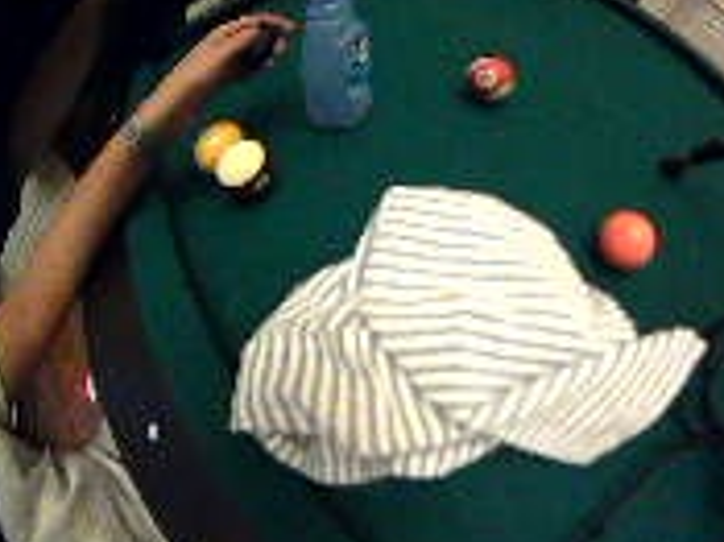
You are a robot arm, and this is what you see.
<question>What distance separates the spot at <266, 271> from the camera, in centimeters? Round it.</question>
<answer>30</answer>
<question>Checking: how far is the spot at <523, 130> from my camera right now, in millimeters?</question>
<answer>336</answer>
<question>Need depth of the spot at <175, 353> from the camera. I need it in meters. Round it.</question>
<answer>0.26</answer>
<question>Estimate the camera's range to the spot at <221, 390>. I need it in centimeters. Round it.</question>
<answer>23</answer>
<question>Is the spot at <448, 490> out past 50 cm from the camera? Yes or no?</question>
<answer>no</answer>
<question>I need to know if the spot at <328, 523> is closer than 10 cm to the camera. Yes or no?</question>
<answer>no</answer>
